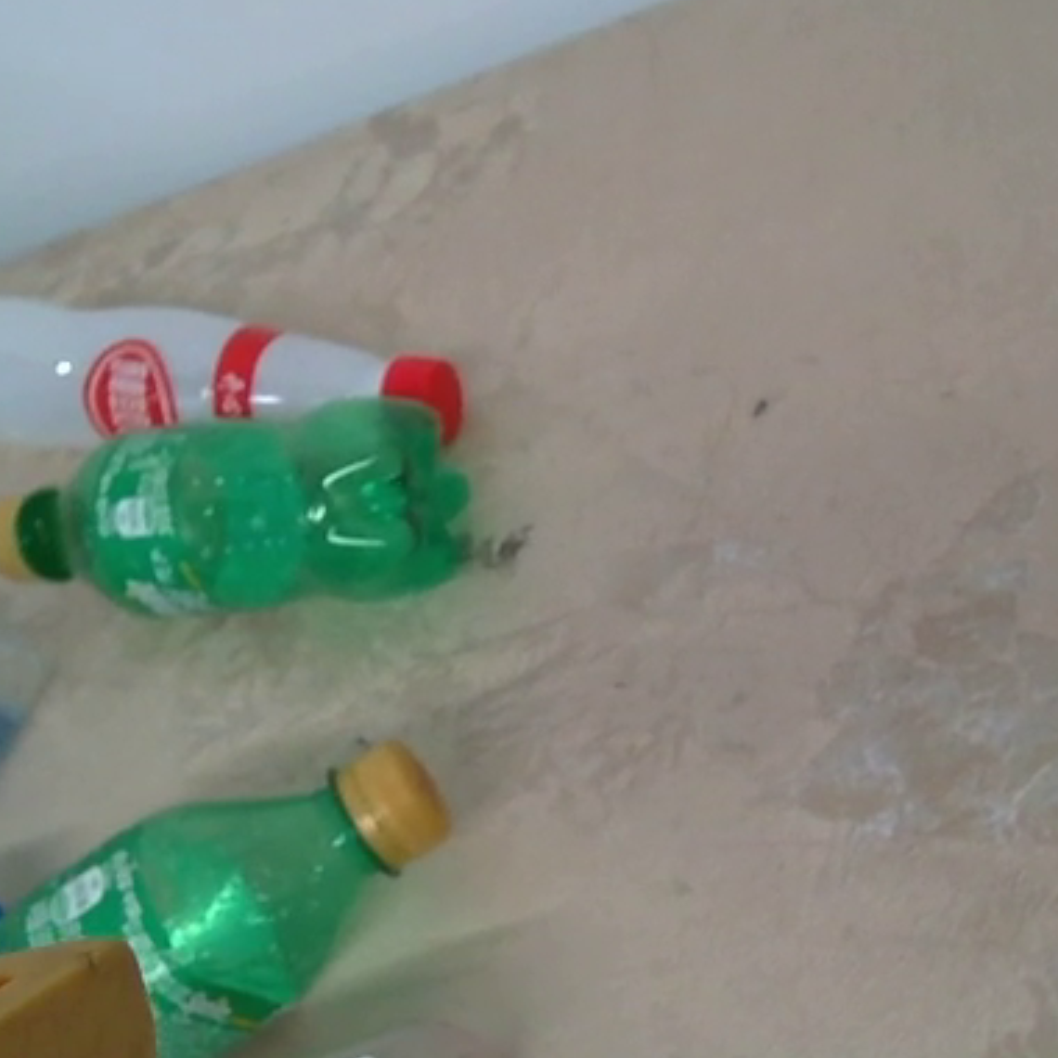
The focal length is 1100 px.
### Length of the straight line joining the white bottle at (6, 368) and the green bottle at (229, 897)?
247 mm.

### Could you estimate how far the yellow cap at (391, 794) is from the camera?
268 mm.

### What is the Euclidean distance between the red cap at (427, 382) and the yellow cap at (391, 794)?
153 mm.

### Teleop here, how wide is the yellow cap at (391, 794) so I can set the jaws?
20 mm.

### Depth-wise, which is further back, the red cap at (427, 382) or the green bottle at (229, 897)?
The red cap.

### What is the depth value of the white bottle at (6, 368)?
391 mm.

